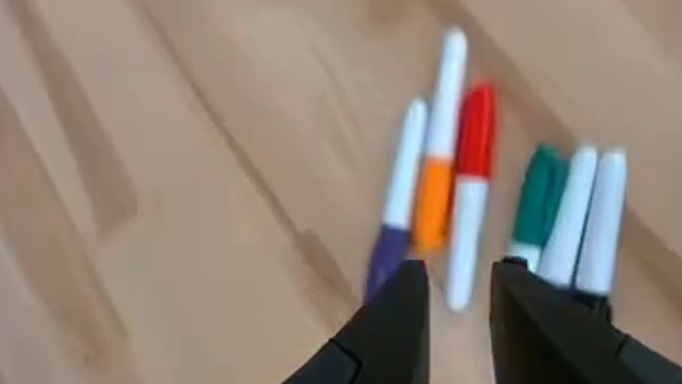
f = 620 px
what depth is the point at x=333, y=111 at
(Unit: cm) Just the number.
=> 27.4
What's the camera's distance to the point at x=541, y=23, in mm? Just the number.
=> 236
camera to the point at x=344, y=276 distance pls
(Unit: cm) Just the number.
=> 26.7
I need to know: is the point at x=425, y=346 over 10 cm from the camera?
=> no
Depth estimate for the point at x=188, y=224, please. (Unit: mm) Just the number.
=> 305
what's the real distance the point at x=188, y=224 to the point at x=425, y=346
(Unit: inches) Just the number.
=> 9.5
